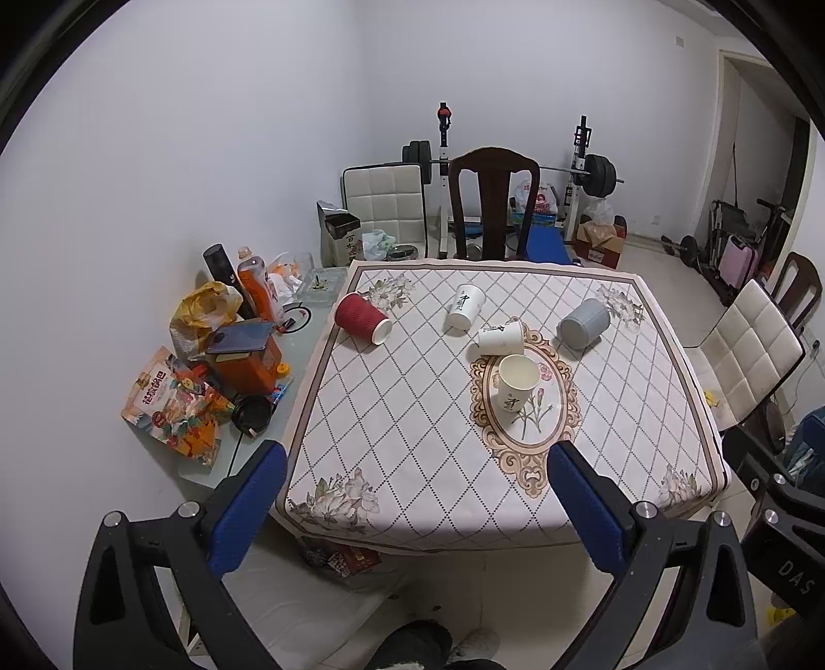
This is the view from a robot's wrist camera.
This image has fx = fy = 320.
Which side of the red cup @ <362, 317> needs a block so the dark wooden chair @ <493, 201> can't slide sideways into it, left or right, from the camera's view?

Right

Moving a pointer leftward across the image, is the red cup @ <362, 317> reached after the grey cup @ <584, 324>?

Yes

After a quarter turn to the right, which edge would the grey cup @ <584, 324> be closer to, the top or bottom?

Bottom

When rendering a z-buffer whose values increase with distance from the camera, which has the smaller value, the dark wooden chair @ <493, 201> or the grey cup @ <584, 324>?

The grey cup

